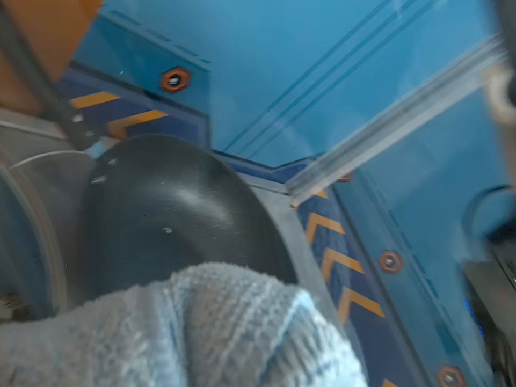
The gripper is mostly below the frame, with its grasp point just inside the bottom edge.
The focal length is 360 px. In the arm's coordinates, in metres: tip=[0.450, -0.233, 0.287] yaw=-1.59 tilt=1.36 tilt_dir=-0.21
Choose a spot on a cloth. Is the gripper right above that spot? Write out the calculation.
Cloth: pixel (246, 365)
Spot straight below the gripper: (205, 380)
Offset right in the picture ≈ -0.016 m (measured in the arm's xy plane; from this camera angle, the point appears right of the landing spot)
Offset up in the picture ≈ -0.008 m (measured in the arm's xy plane; from this camera angle, the point appears above the landing spot)
Picture right, in the arm's axes = (cos(yaw), sin(yaw)) = (cos(-1.59), sin(-1.59)) = (-0.019, -1.000)
Picture up, in the arm's axes = (-sin(yaw), cos(yaw)) = (1.000, -0.019)
Move = offset right × picture right + offset up × picture up = -0.016 × (-0.019, -1.000) + (-0.008) × (1.000, -0.019) = (-0.008, 0.016) m
New position = tip + move = (0.450, -0.233) + (-0.008, 0.016) = (0.442, -0.217) m
Length of the move = √((-0.008)² + 0.016²) = 0.018 m
Lined up (within 0.02 m)? 0.018 < 0.02, so yes
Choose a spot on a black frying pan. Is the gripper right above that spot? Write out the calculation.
Black frying pan: pixel (174, 213)
Spot straight below the gripper: (205, 380)
Offset right in the picture ≈ 0.148 m (measured in the arm's xy plane; from this camera angle, the point appears left of the landing spot)
Offset up in the picture ≈ 0.299 m
Picture right, in the arm's axes = (cos(yaw), sin(yaw)) = (cos(-1.59), sin(-1.59)) = (-0.019, -1.000)
Picture up, in the arm's axes = (-sin(yaw), cos(yaw)) = (1.000, -0.019)
Move = offset right × picture right + offset up × picture up = 0.148 × (-0.019, -1.000) + 0.299 × (1.000, -0.019) = (0.296, -0.154) m
New position = tip + move = (0.450, -0.233) + (0.296, -0.154) = (0.746, -0.387) m
Length of the move = √(0.296² + (-0.154)²) = 0.334 m
Lined up (within 0.02 m)? 0.334 ≥ 0.02, so no
